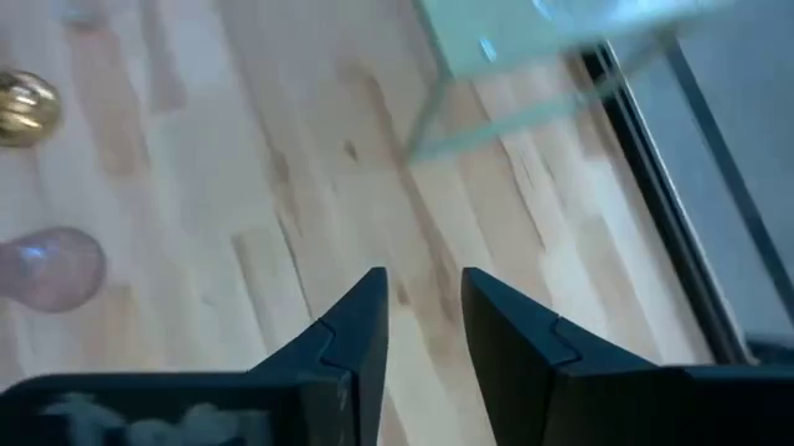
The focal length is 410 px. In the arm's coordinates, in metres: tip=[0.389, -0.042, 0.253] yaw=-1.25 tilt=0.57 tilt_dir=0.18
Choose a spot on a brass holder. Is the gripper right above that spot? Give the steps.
Brass holder: pixel (29, 94)
Spot straight below the gripper: (379, 300)
Gap right in the image ~ -0.301 m
Gap up in the image ~ 0.169 m
Image right, in the arm's axes = (cos(yaw), sin(yaw)) = (cos(-1.25), sin(-1.25)) = (0.315, -0.949)
Image up, in the arm's axes = (-sin(yaw), cos(yaw)) = (0.949, 0.315)
Move = gap right * image right + gap up * image up = -0.301 * (0.315, -0.949) + 0.169 * (0.949, 0.315) = (0.066, 0.339) m
Target = tip + move = (0.389, -0.042) + (0.066, 0.339) = (0.455, 0.297) m
Distance to move = sqrt(0.066**2 + 0.339**2) = 0.345 m
Lined up (within 0.02 m)? 0.345 >= 0.02, so no
